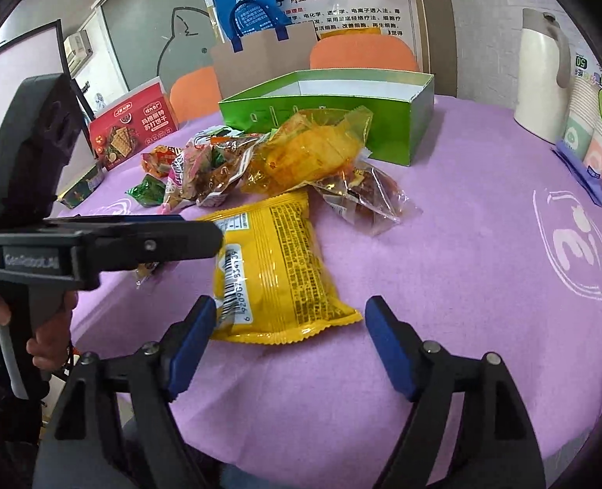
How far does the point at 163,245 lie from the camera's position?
0.089m

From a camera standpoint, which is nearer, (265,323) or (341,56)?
(265,323)

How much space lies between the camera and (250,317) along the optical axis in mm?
116

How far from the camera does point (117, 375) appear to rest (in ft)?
0.175

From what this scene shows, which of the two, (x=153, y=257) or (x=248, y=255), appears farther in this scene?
(x=248, y=255)

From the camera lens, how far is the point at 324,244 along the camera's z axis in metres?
0.168

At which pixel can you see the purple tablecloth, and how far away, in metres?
(456, 265), 0.134 metres

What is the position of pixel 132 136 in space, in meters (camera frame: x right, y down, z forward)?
(-0.420, -0.269, 0.442)

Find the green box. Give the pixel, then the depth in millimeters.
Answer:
(327, 105), 213 millimeters

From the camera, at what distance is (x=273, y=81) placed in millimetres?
365

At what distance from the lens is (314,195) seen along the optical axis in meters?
0.205

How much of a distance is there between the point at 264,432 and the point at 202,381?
47 millimetres

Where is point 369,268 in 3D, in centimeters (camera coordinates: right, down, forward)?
(4.3, 1.5, 14.7)

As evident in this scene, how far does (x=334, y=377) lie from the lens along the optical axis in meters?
0.107

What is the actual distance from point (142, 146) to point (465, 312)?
0.679 metres

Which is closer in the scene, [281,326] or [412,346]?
[412,346]

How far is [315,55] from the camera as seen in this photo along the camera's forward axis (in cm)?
58.2

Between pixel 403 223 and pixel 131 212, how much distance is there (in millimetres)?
321

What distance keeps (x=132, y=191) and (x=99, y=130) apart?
40.5 centimetres

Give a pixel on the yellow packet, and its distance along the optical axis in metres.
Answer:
(273,265), 0.127 metres
